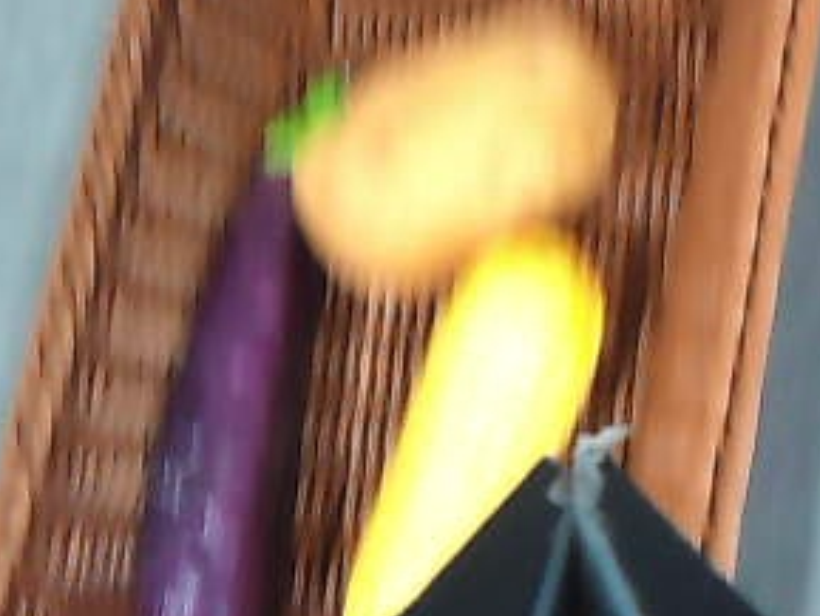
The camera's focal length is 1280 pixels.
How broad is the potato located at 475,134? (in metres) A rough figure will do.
Looks like 0.06 metres.

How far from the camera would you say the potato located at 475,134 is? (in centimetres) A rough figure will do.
33 centimetres, roughly.

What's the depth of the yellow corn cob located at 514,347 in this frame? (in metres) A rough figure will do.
Roughly 0.33 metres.

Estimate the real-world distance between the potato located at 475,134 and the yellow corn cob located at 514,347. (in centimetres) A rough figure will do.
~6 centimetres

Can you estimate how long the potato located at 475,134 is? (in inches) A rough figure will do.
I'd put the potato located at 475,134 at 4 inches.

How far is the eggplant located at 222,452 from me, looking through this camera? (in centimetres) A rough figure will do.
I'd say 34 centimetres.

